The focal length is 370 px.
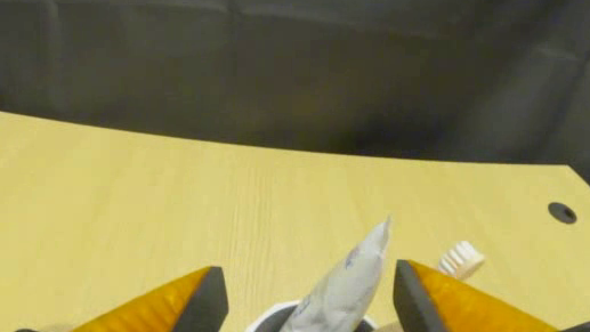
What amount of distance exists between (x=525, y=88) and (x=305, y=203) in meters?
0.539

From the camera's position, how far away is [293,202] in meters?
0.458

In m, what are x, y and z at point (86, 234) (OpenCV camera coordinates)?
(-0.229, 0.095, 0.349)

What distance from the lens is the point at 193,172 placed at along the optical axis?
47.2 centimetres

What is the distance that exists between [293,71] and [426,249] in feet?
1.247

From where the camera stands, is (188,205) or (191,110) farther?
(191,110)

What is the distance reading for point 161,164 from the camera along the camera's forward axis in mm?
470

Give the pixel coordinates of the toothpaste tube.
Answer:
[339,304]

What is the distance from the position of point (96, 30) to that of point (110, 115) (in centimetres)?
18.5

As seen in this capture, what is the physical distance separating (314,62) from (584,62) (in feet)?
2.011

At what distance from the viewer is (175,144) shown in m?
0.513

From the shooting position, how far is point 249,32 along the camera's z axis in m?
0.548

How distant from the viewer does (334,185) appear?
1.631ft

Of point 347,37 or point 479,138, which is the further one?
point 479,138

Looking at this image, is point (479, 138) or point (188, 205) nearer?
point (188, 205)

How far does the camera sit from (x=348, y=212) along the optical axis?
0.458 m

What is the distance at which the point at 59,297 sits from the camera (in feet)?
0.894

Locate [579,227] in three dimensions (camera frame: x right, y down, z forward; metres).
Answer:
(0.476, 0.146, 0.473)
